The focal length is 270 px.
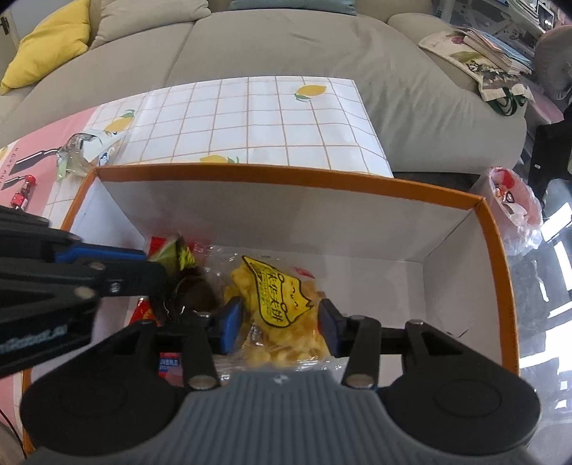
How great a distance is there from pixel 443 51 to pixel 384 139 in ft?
1.433

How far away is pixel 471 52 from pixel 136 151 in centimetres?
91.4

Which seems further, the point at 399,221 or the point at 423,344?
the point at 399,221

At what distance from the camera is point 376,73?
1.558 ft

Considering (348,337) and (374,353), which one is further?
(348,337)

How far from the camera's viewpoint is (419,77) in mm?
486

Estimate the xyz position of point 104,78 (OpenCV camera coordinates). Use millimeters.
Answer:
(-439, -401, 462)

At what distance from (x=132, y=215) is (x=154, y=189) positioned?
5.8 cm

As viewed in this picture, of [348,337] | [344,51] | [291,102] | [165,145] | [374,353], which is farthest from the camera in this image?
[344,51]

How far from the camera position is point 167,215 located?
0.208m

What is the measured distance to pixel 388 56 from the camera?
1.613 feet

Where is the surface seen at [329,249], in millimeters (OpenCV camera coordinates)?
(43, 7, 241)

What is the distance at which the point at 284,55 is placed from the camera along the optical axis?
0.466 meters

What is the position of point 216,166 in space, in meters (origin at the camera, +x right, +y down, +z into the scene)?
(-0.041, -0.046, 0.158)

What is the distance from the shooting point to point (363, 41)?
0.509 metres

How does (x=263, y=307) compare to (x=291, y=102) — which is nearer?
(x=263, y=307)

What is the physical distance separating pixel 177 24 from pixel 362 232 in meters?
0.909

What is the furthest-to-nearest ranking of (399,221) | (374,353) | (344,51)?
1. (344,51)
2. (399,221)
3. (374,353)

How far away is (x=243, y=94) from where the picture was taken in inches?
15.45

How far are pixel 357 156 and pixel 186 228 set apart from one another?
0.755 ft

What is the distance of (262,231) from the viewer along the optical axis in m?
0.221

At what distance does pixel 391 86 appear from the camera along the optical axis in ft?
1.591

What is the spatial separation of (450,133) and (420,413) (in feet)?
2.347
